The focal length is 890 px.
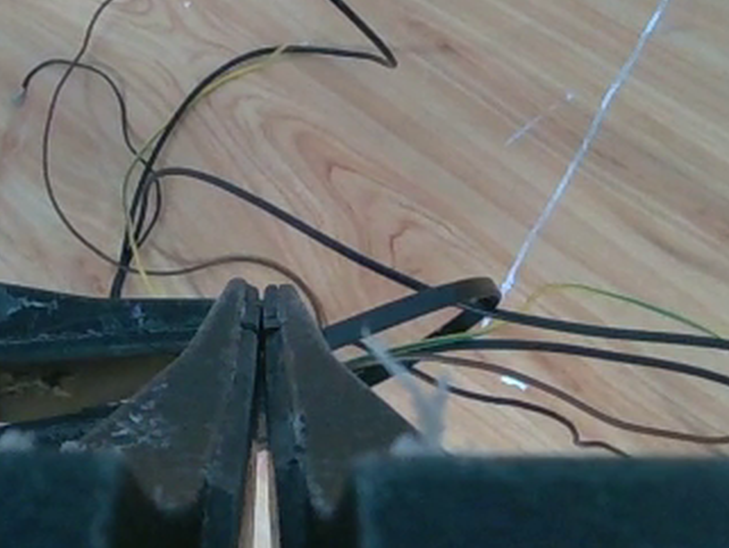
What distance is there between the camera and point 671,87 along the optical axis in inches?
13.08

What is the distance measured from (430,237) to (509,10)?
97 mm

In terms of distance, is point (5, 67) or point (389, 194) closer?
point (389, 194)

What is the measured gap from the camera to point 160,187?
0.390m

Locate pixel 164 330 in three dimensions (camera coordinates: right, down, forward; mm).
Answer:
(-36, 10, 158)

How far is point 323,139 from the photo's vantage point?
37.0cm

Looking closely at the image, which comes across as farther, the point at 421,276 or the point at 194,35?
the point at 194,35

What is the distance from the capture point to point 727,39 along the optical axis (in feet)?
1.078

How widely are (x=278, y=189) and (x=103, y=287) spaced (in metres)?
0.094

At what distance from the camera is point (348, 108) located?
36.8 cm

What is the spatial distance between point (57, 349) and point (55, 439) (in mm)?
15

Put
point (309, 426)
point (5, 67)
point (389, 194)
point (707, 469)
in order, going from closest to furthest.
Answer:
point (707, 469)
point (309, 426)
point (389, 194)
point (5, 67)

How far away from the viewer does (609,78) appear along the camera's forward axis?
0.339 meters

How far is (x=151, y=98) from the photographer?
39.8 cm

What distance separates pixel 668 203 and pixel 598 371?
2.56 inches

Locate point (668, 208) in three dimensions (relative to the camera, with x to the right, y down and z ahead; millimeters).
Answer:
(108, -24, 328)

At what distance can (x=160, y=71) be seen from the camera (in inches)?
15.66

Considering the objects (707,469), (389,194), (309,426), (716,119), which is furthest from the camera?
(389,194)

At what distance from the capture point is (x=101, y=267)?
394 mm

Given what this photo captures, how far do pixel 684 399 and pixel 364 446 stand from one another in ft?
0.854

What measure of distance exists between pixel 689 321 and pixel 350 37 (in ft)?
0.567

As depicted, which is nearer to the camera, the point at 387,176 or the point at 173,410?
the point at 173,410

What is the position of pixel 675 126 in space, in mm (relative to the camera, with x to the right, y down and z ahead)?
(112, -54, 330)
